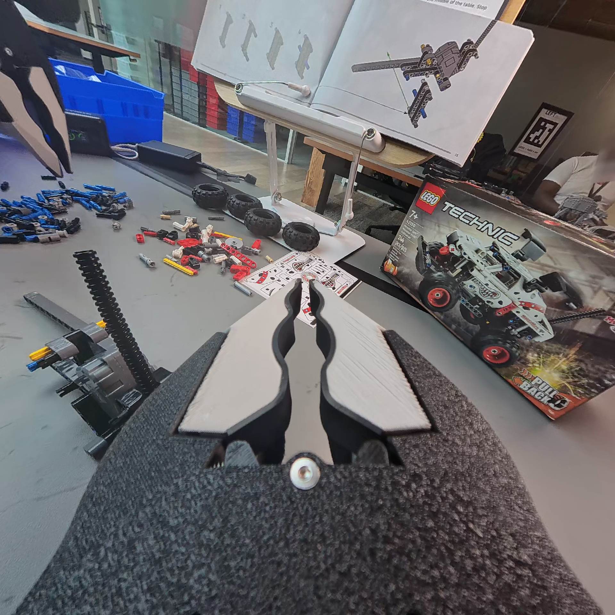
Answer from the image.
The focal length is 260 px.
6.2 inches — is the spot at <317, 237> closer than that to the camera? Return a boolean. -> False
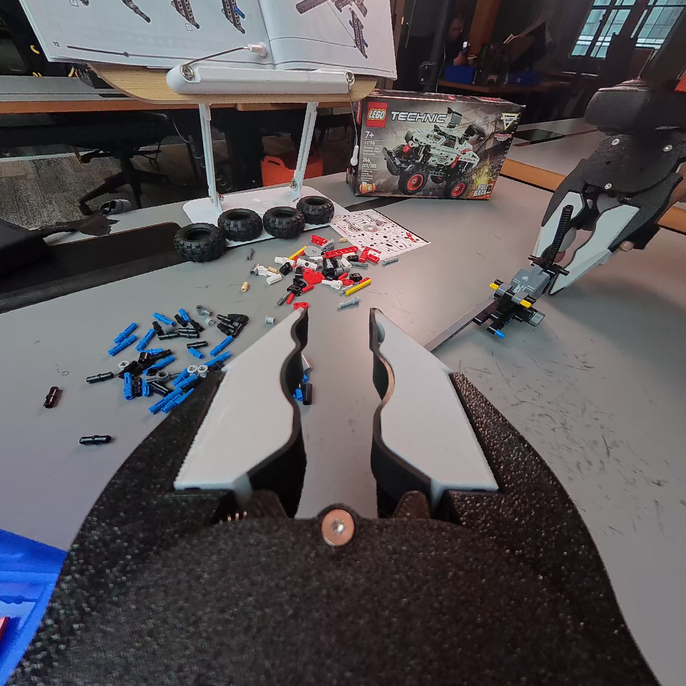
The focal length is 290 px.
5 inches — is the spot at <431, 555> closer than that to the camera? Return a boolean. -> True
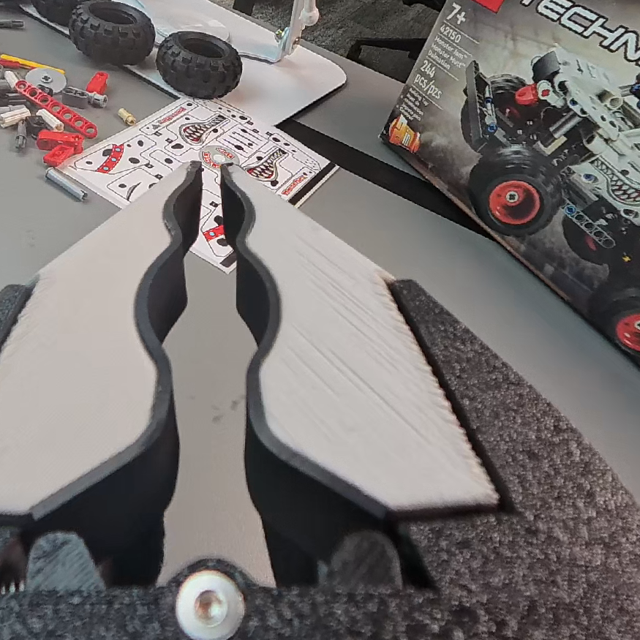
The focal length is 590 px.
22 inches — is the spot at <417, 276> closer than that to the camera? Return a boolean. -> True
